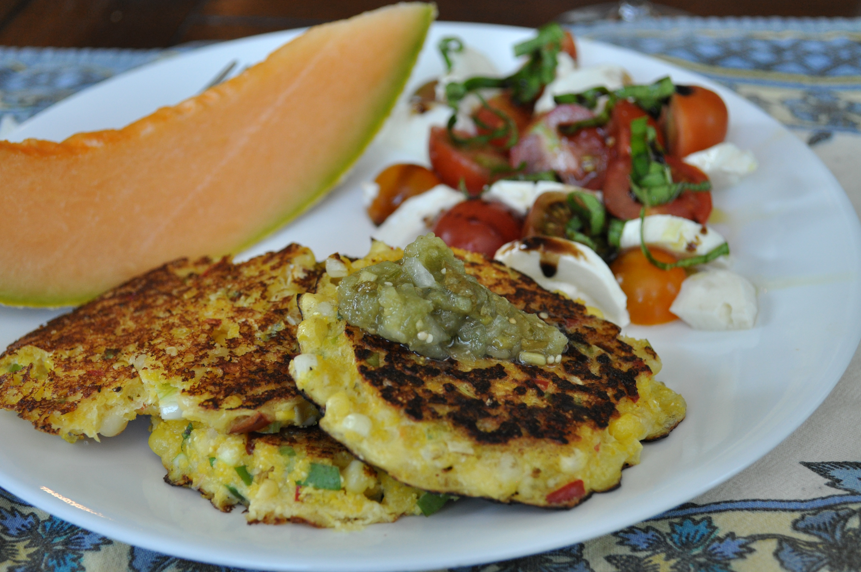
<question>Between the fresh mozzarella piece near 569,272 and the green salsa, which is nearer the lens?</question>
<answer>The green salsa</answer>
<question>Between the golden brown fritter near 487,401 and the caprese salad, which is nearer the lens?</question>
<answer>The golden brown fritter</answer>
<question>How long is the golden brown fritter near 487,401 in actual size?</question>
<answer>Around 8.3 centimetres</answer>
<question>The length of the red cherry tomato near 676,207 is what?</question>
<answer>Around 3.3 centimetres</answer>
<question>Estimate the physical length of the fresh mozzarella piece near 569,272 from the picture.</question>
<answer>Around 3.7 centimetres</answer>
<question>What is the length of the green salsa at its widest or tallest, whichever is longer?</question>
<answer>Around 5.2 centimetres</answer>
